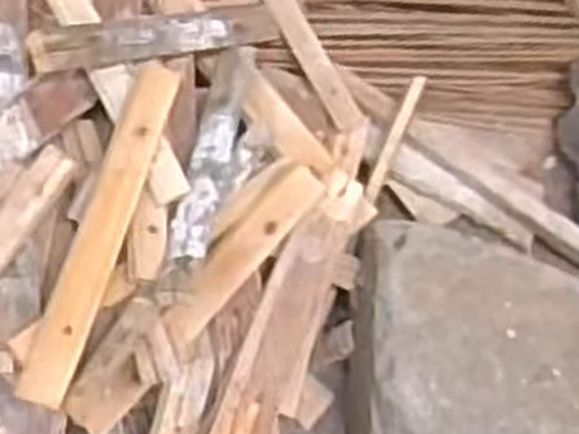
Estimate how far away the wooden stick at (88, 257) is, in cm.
56.0
